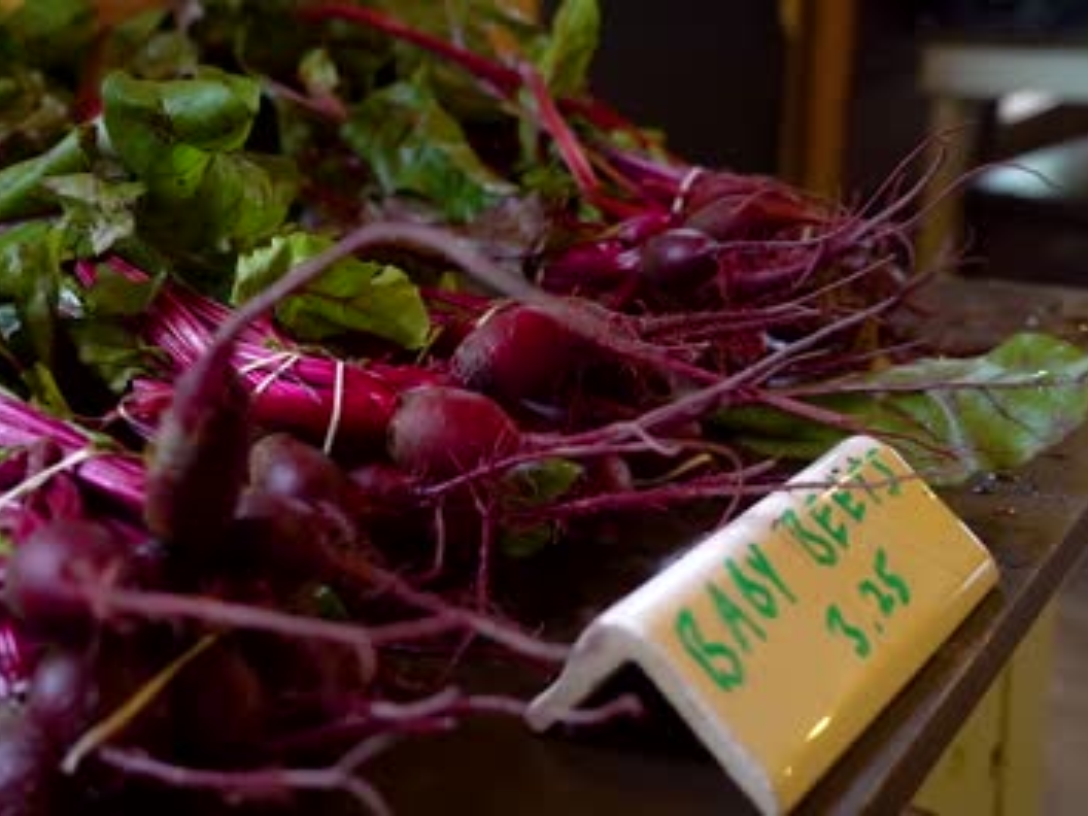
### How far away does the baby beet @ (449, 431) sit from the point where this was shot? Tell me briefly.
Somewhere near 65.9 centimeters.

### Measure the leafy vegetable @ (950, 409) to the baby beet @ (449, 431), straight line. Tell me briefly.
Around 19.4 centimeters.

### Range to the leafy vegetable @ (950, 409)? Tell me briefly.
That's 76.9 centimeters.

